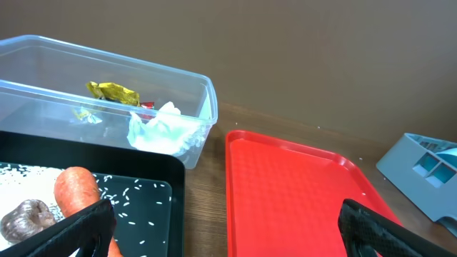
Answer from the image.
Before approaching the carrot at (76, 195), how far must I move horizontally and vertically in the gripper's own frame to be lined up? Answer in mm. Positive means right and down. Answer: -151, 87
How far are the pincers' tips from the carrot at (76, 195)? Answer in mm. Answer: 203
